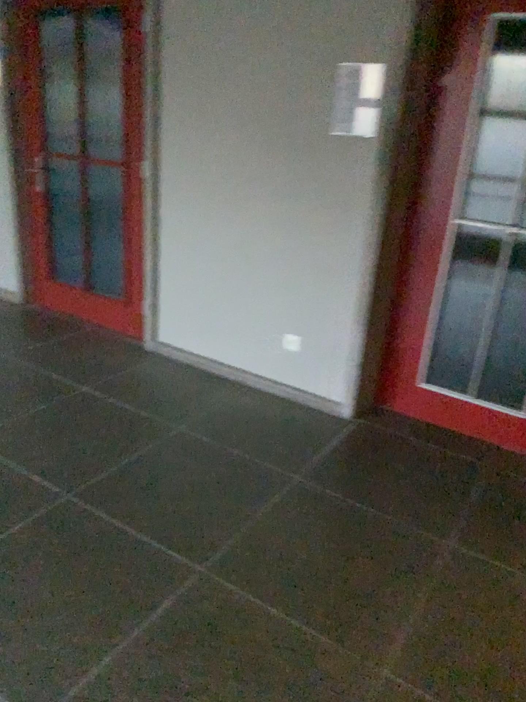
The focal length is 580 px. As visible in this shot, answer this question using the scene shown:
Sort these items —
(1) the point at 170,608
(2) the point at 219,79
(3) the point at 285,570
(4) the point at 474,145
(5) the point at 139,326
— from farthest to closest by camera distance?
(5) the point at 139,326 > (2) the point at 219,79 > (4) the point at 474,145 > (3) the point at 285,570 > (1) the point at 170,608

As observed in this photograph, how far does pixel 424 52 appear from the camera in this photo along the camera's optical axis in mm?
2592

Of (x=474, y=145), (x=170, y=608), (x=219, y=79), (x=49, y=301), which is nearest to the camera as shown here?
(x=170, y=608)

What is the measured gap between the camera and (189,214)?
337cm

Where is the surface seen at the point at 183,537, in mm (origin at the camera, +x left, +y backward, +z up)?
(289, -2141, -714)

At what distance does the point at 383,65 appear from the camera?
8.53ft

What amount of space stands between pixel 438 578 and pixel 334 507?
489mm

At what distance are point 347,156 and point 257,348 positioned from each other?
117 cm

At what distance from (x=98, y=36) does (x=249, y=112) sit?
1118 millimetres

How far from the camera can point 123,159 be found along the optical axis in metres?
3.42

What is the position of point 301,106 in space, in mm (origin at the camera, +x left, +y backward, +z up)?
(-191, -2816, 1143)

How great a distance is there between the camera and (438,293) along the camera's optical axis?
3.00 meters

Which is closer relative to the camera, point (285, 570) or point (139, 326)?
point (285, 570)

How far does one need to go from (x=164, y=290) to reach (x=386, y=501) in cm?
196

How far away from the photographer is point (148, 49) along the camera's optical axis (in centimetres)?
316

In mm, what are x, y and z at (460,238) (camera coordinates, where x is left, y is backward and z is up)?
(-987, -2896, 521)

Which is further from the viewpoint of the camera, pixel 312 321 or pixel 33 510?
pixel 312 321

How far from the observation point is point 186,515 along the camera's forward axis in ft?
7.44

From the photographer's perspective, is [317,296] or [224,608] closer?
[224,608]

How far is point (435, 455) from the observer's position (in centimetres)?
283

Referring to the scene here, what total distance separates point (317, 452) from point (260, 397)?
1.95ft

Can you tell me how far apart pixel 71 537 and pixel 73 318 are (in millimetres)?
2288

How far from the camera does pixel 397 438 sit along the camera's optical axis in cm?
295
